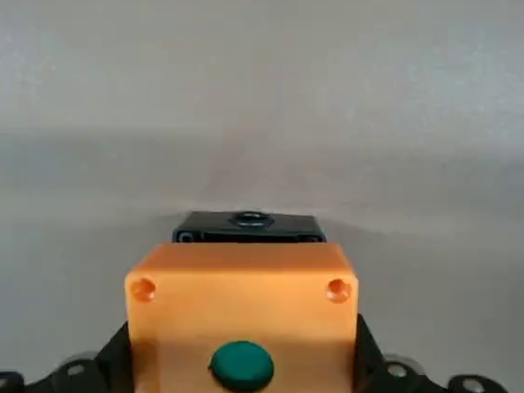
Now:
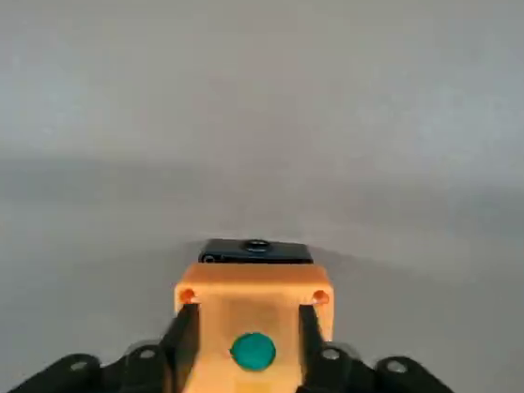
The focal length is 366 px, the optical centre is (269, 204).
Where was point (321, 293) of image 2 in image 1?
[339, 283]
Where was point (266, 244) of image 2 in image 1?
[263, 217]
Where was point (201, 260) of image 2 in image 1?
[176, 238]
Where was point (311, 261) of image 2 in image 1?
[322, 237]
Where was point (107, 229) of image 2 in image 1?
[60, 202]
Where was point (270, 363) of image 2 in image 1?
[267, 383]
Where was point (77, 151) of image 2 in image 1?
[14, 101]
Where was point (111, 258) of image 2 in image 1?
[68, 238]
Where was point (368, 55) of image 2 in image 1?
out of view
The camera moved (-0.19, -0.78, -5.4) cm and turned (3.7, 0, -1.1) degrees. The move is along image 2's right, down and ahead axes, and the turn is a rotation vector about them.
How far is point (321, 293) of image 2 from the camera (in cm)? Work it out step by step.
In image 1: (339, 283)
Lens distortion: small
With the camera's turn undone = (339, 283) rotated by (-3.7, 0, 1.1) degrees = (338, 309)
Shift in x = 338 − 321 = 17 px
Pixels from centre = 338 − 269 = 69 px
Depth = (focal length × move right − pixels from centre × move ahead) ÷ shift = (366 × (-0.19) − 69 × (-5.4)) ÷ 17 = (-69.54 − (-372.6)) ÷ 17 = 303.06 ÷ 17 = 17.8 cm
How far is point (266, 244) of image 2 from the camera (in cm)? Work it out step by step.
In image 1: (263, 217)
Lens distortion: small
With the camera's turn undone = (263, 217) rotated by (-3.7, 0, 1.1) degrees = (262, 241)
Shift in x = 262 − 266 = -4 px, too small to triangulate
Depth ≈ 24.5 cm
